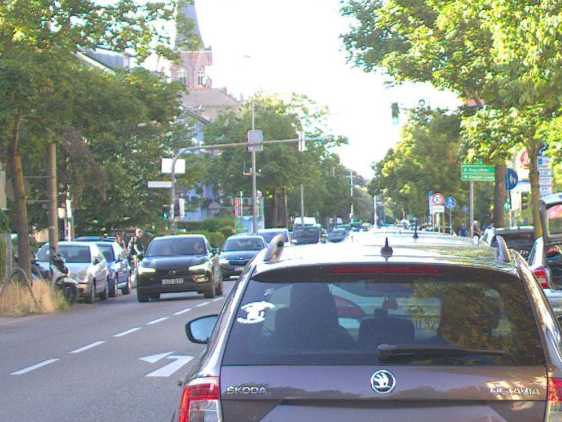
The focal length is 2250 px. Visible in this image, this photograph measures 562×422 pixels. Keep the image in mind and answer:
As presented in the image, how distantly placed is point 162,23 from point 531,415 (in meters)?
40.5

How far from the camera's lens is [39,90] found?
145 ft

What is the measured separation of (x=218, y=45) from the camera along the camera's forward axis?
1849 inches

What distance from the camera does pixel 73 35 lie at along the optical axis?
45.9 m

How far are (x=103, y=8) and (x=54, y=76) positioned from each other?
3.27m

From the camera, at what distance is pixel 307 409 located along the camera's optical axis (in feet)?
26.4

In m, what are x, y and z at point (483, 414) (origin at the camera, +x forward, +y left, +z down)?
(8.05, -0.73, 0.73)

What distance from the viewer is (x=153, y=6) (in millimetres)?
46377

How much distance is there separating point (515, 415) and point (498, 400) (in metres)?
0.08

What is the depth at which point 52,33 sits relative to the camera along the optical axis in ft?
145

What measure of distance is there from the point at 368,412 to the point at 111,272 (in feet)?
153

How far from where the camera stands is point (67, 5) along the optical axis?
149 ft

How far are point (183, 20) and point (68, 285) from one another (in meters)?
7.29

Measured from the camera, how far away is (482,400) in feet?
26.3

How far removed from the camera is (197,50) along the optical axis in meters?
50.2

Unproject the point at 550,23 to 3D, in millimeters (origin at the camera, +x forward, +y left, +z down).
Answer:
(24430, -2936, -2029)

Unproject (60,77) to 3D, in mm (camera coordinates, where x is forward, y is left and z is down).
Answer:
(44160, 4301, -2575)
